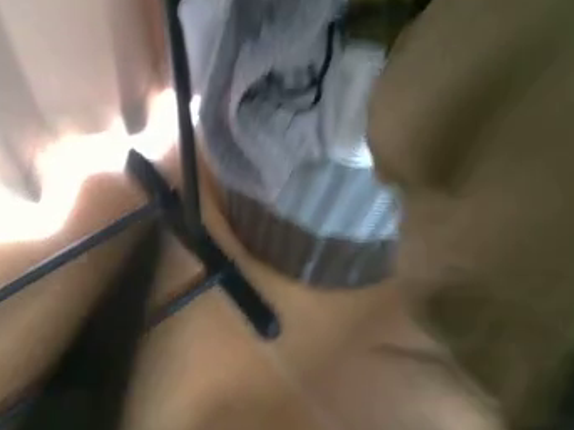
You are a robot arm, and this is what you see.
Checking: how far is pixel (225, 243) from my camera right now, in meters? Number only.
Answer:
0.827
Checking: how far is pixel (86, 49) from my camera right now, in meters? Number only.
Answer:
0.735
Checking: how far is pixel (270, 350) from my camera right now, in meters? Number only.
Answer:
0.755
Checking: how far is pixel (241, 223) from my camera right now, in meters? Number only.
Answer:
0.781
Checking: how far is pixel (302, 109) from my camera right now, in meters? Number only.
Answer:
0.444
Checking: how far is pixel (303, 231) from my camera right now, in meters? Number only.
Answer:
0.688
